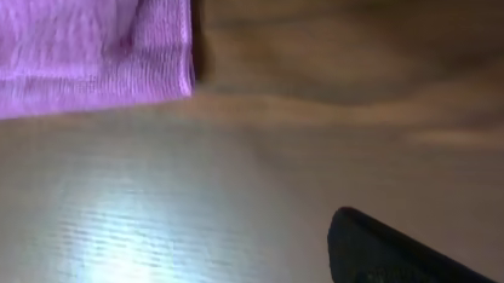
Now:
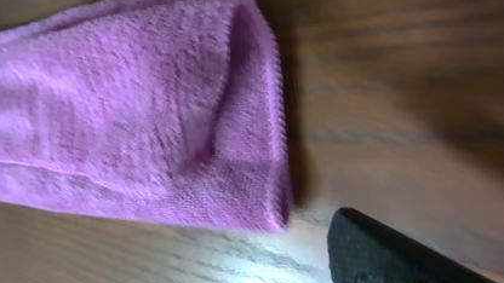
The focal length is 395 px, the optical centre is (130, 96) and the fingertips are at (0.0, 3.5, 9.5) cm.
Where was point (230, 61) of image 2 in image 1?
out of view
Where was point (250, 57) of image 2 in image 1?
out of view
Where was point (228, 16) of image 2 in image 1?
out of view
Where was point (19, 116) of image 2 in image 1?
out of view
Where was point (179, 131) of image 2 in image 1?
[115, 12]
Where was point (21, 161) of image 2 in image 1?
out of view
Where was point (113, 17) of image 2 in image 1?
out of view
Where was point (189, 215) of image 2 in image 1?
[113, 95]
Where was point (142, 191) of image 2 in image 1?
[75, 72]
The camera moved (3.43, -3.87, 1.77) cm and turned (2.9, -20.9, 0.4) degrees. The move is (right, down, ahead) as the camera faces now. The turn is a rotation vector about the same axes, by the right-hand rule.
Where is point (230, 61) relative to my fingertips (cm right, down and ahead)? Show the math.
In image 1: out of view, so can't triangulate
Depth by eye ~ 14.7 cm
Right of the camera = (x - centre x) * depth / focal length = (230 - 130) * 14.7 / 395 = 3.7 cm
Down from the camera = (y - centre y) * depth / focal length = (61 - 96) * 14.7 / 395 = -1.3 cm
From the fingertips = (right, down, depth) - fingertips = (3.7, -1.3, 14.7) - (0.0, 3.5, 9.5) = (3.7, -4.8, 5.2) cm
If I closed now, would that point be between the fingertips? no
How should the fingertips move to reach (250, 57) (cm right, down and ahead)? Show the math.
In image 1: out of view, so can't triangulate
Depth by eye ~ 14.6 cm
Right of the camera = (x - centre x) * depth / focal length = (250 - 130) * 14.6 / 395 = 4.4 cm
Down from the camera = (y - centre y) * depth / focal length = (57 - 96) * 14.6 / 395 = -1.4 cm
From the fingertips = (right, down, depth) - fingertips = (4.4, -1.4, 14.6) - (0.0, 3.5, 9.5) = (4.4, -4.9, 5.1) cm
If I closed now, would that point be between the fingertips? no
